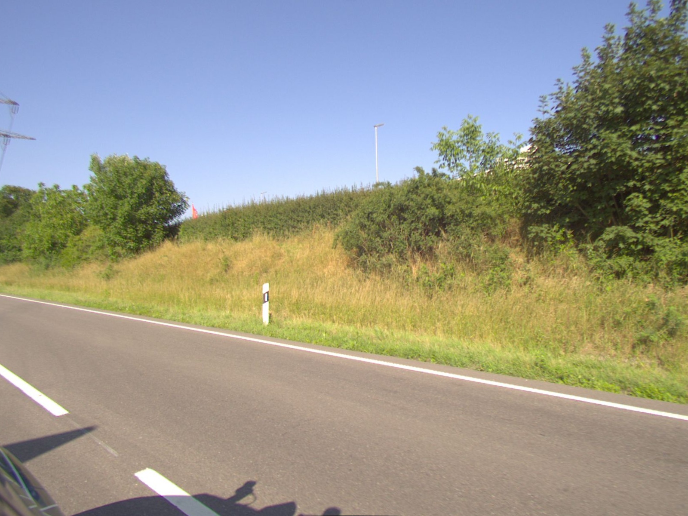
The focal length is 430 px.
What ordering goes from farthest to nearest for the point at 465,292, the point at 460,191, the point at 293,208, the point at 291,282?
the point at 293,208 > the point at 291,282 > the point at 460,191 > the point at 465,292

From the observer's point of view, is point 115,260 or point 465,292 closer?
point 465,292

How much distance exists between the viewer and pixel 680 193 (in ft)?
26.6

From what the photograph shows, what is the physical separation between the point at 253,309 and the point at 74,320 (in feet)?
15.7

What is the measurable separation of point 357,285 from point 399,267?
1.30m

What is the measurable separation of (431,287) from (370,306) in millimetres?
1622

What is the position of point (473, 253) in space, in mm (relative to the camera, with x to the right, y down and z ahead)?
(3225, -102, 10608)

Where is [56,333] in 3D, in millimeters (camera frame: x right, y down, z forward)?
(-6294, 1601, 9552)

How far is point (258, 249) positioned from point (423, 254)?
979 centimetres

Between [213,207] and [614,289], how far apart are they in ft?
82.3

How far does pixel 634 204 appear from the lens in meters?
9.11

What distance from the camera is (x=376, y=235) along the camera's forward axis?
12.6 m

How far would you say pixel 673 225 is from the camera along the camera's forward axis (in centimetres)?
977

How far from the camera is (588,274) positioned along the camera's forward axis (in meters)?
9.24

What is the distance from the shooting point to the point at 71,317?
12716mm

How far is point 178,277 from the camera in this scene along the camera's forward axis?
817 inches

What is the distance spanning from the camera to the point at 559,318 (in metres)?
8.18

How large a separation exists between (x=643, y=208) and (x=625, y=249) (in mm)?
878

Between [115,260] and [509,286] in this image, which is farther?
[115,260]

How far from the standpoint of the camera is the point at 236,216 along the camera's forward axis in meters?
24.4

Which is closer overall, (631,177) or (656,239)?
(656,239)

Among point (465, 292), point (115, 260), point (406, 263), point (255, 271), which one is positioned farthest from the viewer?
point (115, 260)

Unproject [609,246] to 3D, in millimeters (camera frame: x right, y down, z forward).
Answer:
(6129, -265, 9769)
